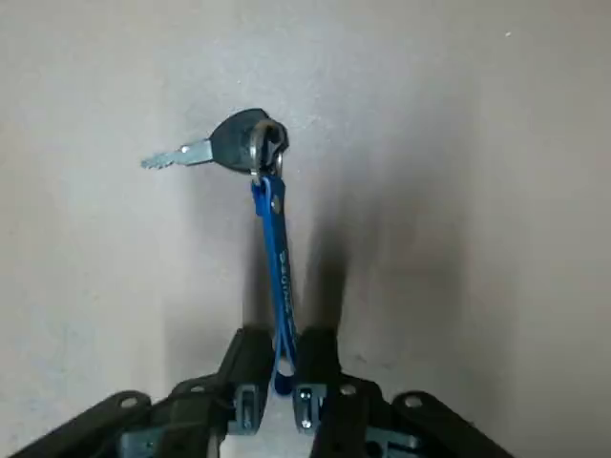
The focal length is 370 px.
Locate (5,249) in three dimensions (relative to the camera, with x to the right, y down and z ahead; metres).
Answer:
(-0.144, 0.008, 0.173)

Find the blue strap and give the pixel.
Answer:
(277, 276)

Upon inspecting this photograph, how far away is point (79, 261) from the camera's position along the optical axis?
175 millimetres

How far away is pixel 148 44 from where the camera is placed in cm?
16.2

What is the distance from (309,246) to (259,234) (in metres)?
0.024

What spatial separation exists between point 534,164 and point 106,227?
7.97 inches

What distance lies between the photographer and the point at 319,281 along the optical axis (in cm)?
17.7

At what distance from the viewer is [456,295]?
17.9 cm

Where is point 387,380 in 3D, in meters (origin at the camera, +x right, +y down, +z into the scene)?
(0.039, 0.074, 0.184)

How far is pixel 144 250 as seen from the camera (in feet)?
0.571

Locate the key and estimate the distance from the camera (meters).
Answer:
(221,151), 0.158 meters

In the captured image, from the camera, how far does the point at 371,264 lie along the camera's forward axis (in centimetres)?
17.6

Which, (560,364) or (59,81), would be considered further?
(560,364)

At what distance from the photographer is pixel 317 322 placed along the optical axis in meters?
0.179

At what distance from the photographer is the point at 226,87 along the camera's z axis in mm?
165

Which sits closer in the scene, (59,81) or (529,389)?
(59,81)

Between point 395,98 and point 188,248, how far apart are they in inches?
4.65

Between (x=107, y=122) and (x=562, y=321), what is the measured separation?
237mm
